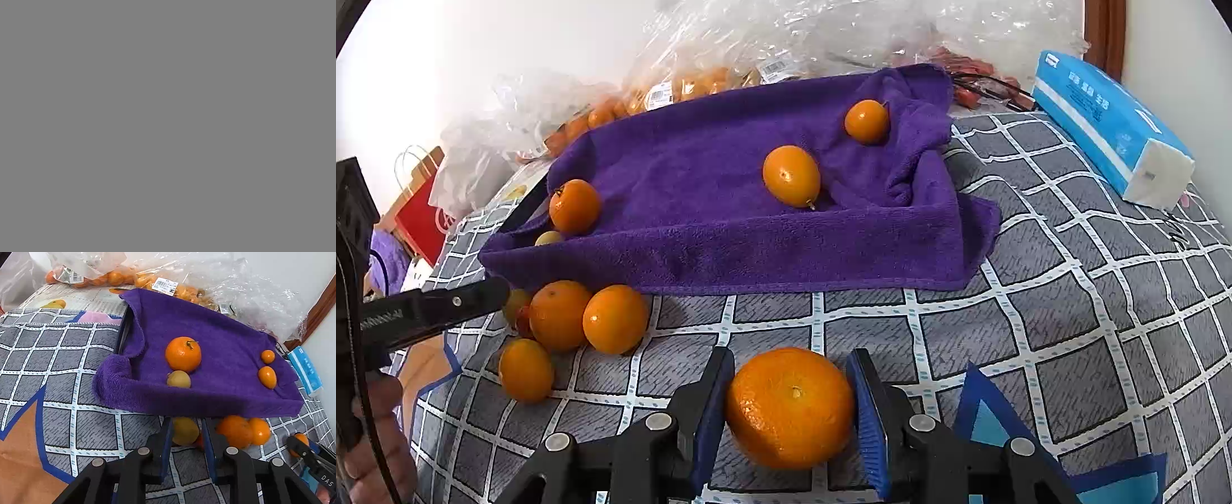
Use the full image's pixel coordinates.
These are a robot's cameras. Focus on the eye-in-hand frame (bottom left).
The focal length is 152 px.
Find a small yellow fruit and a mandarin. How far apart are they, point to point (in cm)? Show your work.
Small yellow fruit: at (178, 379), depth ≈ 15.0 cm
Mandarin: at (183, 354), depth ≈ 16.0 cm
Difference across the image ≈ 2.8 cm
Depth difference = 16.0 − 15.0 = 1.0 cm
Total distance = √(difference across the image² + depth difference²) = √(2.8² + 1.0²) = 3.0 cm
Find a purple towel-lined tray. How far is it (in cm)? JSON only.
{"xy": [214, 330], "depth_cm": 29.7}
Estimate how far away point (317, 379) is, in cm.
32.1
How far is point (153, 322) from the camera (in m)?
0.226
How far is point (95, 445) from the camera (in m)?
0.099
